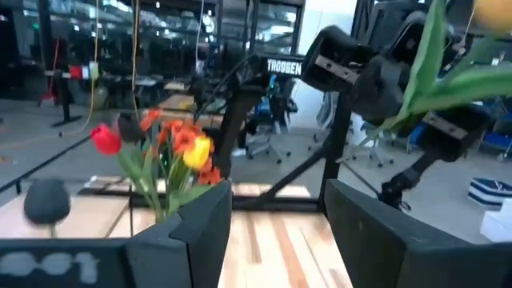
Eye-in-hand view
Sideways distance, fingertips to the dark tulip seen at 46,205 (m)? 0.200 metres left
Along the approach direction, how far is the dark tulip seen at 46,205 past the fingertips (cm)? roughly 10.2 centimetres
